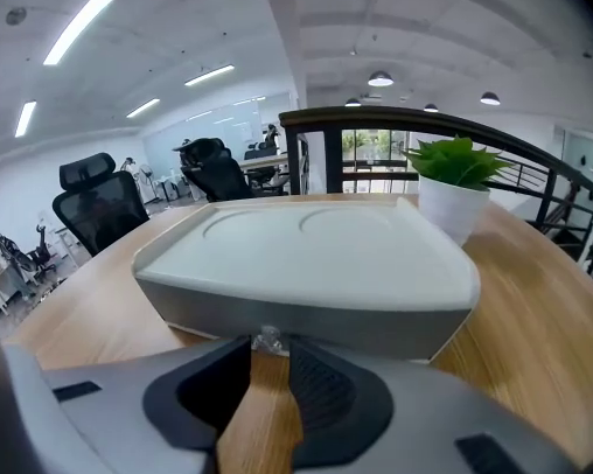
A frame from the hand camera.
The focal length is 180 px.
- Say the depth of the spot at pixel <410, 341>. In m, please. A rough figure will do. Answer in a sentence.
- The camera sees the spot at pixel <410, 341> at a depth of 0.09 m.
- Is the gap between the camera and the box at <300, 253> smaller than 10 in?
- yep
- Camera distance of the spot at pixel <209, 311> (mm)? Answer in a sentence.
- The distance from the camera to the spot at pixel <209, 311> is 109 mm.
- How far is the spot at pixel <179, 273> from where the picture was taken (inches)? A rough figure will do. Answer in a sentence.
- In camera coordinates, the spot at pixel <179, 273> has a depth of 4 in.
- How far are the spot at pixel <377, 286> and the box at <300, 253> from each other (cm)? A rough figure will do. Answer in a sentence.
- The straight-line distance between the spot at pixel <377, 286> and the box at <300, 253> is 5 cm.
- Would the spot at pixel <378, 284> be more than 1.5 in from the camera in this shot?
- yep
